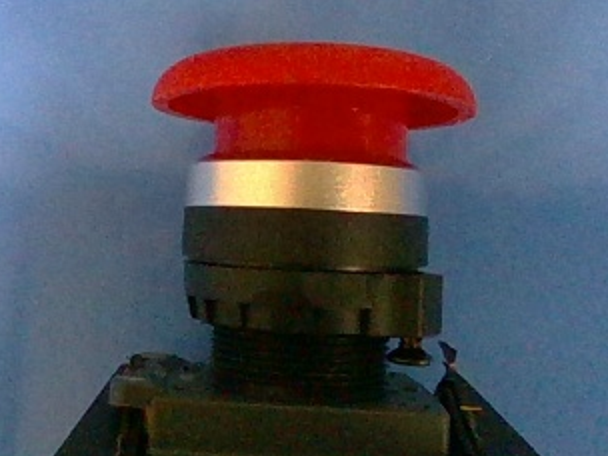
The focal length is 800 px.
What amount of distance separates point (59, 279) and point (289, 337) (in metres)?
0.046

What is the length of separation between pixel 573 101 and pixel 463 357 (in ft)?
0.133

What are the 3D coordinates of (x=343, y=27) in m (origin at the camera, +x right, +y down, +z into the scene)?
(0.006, -0.030, 0.121)

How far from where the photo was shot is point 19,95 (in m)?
0.118

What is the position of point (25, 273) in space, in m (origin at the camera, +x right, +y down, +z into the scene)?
(-0.042, 0.007, 0.116)

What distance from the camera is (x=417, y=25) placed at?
121mm

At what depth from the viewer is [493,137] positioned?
0.394ft

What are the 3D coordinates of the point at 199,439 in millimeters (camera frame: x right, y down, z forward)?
(-11, 21, 81)

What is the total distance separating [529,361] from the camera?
0.384ft

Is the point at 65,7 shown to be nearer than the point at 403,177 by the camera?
No

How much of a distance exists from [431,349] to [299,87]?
0.152 feet

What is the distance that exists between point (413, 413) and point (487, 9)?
6.6 centimetres

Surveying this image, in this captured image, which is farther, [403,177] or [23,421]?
[23,421]

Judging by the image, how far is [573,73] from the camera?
0.121 meters

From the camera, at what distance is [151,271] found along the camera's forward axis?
116mm

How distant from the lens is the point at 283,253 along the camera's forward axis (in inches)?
3.33

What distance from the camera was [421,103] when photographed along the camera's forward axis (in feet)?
0.294

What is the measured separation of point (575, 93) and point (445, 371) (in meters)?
0.047

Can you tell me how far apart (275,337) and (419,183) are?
2.4 centimetres

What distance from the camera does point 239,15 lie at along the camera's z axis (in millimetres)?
120

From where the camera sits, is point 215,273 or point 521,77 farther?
point 521,77
